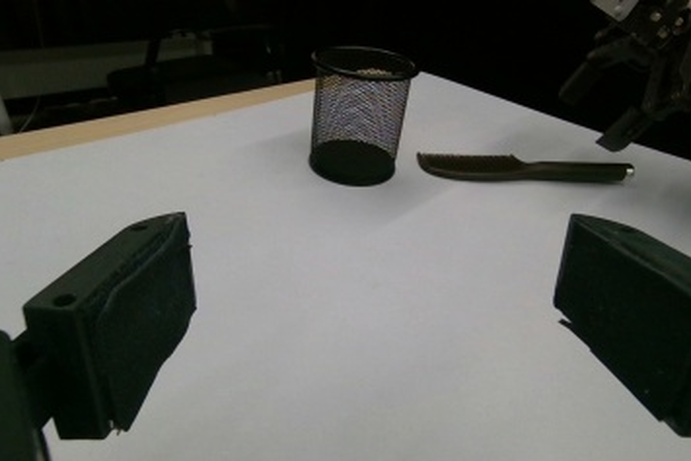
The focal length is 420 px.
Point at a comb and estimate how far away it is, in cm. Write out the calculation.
Pixel: (450, 166)
Edge pixels: (420, 165), (632, 174)
Size in pixels = √((632 - 420)² + (174 - 165)²) = 212 px
Physical size ≈ 22.4 cm
Depth = focal length · physical size / size in pixels = 420 · 22.4 / 212 = 44.4 cm
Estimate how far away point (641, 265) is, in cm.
7.7
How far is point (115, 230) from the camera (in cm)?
29.5
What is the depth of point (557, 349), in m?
0.249
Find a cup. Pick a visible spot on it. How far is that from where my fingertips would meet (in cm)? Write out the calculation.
Where the fingertips would meet: pixel (386, 257), depth ≈ 11.2 cm
Cup: pixel (355, 74), depth ≈ 31.5 cm
Forward = object depth - fingertip depth = 31.5 - 11.2 = 20.3 cm
Right of the fingertips ≈ -0.4 cm
Down from the fingertips ≈ -12.5 cm
Straight-line distance = √(forward² + right² + down²) = √(20.3² + (-0.4)² + (-12.5)²) = 23.8 cm
